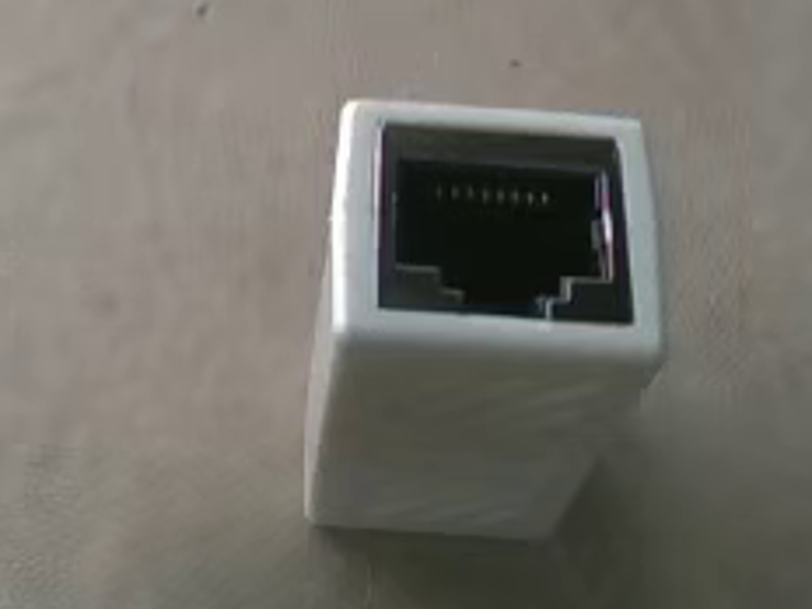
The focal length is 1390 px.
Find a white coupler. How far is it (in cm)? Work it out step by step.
Location: (484, 320)
Endpoints: (321, 311), (663, 336)
Span in the image = sqrt((663 - 321)^2 + (336 - 311)^2) = 343 px
Actual span ≈ 2.0 cm
Depth = focal length * actual span / span in the image = 1390 * 2.0 / 343 = 8.1 cm
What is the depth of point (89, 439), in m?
0.113
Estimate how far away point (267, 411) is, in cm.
11.5
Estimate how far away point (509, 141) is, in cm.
9.1
